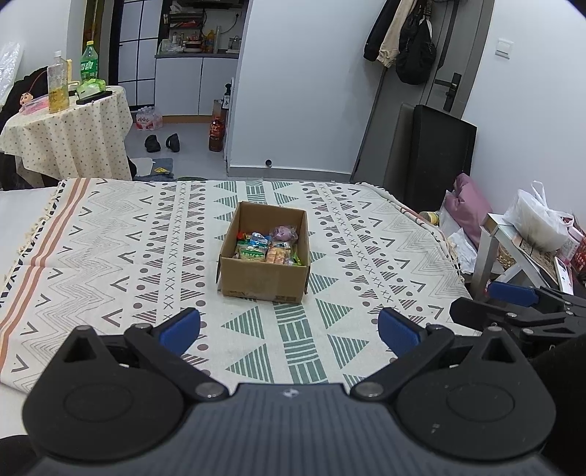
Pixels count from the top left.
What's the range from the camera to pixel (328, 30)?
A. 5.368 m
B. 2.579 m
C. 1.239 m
C
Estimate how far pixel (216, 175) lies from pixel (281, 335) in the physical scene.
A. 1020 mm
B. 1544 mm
B
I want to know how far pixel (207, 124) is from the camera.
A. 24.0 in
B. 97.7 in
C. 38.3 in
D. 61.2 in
B
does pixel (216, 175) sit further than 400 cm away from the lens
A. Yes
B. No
B
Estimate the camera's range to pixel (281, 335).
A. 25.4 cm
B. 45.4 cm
B
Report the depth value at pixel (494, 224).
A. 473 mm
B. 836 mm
A
